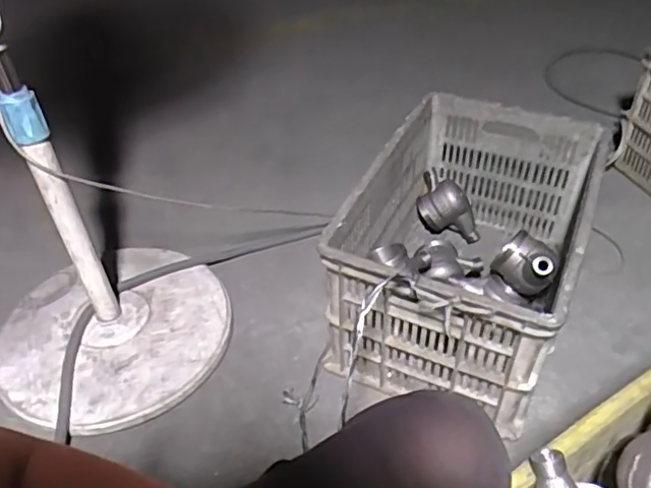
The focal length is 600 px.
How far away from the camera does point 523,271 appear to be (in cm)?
87.5

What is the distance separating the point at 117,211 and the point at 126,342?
32.6 cm

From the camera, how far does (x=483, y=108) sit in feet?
3.339

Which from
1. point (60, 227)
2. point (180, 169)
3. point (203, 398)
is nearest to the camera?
point (60, 227)

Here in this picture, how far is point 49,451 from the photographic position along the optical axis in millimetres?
297

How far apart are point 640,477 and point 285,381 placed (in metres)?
0.558

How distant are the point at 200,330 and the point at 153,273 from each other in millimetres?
154

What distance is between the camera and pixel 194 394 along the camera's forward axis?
931 millimetres

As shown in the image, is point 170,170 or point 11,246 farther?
point 170,170

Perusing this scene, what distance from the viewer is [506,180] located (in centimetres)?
108.5

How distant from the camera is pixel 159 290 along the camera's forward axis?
1037 millimetres

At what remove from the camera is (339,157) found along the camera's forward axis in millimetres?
1460

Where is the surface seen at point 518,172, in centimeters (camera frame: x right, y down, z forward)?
(34.5, -12.8, 106.9)

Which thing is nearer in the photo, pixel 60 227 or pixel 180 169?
pixel 60 227

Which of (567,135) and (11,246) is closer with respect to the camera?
(567,135)

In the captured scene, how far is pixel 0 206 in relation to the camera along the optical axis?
1197mm

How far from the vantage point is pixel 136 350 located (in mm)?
955

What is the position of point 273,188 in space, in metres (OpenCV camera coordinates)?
(-0.125, -0.132, 1.427)

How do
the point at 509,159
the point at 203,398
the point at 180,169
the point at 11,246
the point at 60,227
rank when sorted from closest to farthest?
1. the point at 60,227
2. the point at 203,398
3. the point at 509,159
4. the point at 11,246
5. the point at 180,169

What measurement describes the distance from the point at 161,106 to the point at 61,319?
806 millimetres

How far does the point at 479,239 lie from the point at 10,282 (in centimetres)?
92.8

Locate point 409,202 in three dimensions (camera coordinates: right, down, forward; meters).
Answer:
(0.156, -0.077, 1.113)

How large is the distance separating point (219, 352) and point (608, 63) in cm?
125.2
